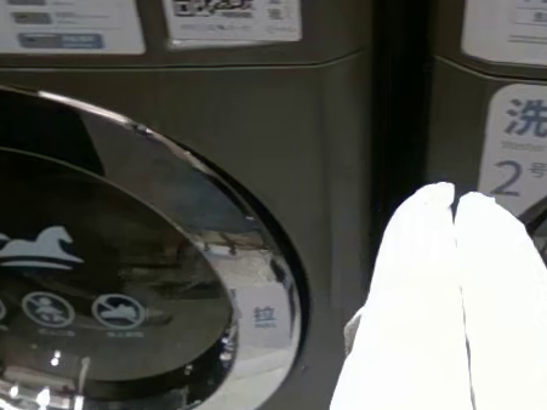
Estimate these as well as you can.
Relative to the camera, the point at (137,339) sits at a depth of 94.7cm.
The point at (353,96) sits 69.7cm from the camera.
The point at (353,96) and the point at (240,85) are 9.6cm apart.
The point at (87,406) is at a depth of 103.7cm.
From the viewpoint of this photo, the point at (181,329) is 92.1cm away.
